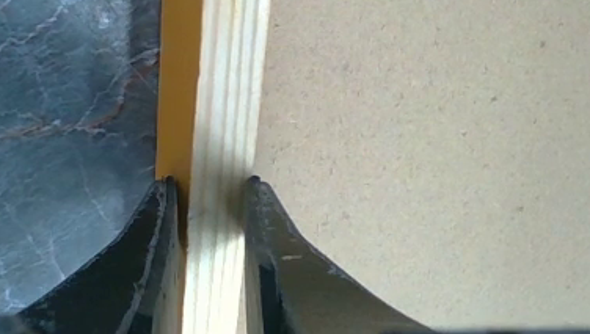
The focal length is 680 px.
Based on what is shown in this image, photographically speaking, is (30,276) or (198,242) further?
(30,276)

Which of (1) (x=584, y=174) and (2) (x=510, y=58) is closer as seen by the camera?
(2) (x=510, y=58)

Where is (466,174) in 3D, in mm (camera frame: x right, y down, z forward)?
(51, 2, 212)

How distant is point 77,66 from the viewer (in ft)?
0.435

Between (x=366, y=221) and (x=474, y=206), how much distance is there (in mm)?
45

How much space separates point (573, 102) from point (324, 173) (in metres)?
0.097

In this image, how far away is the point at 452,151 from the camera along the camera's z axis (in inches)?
8.00

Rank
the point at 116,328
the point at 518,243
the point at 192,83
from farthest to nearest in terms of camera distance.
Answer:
the point at 518,243 > the point at 192,83 > the point at 116,328

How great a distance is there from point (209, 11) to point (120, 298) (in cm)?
6.1

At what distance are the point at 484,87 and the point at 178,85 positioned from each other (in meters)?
0.099

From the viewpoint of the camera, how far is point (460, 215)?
22.1cm

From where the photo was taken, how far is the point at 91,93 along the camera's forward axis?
0.449 feet

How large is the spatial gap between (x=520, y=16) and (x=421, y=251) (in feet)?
0.251

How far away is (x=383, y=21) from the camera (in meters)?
0.163

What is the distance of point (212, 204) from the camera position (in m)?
0.128

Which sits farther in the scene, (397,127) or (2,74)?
(397,127)

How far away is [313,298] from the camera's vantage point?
8.8 centimetres

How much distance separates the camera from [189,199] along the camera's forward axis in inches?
5.47

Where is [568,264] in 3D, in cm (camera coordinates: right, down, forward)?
(10.5, 3.7, 27.7)

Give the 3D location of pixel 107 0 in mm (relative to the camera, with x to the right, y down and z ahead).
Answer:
(-37, -33, 129)

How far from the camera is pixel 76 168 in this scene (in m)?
0.143

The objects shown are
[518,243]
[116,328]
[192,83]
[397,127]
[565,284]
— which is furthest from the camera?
[565,284]
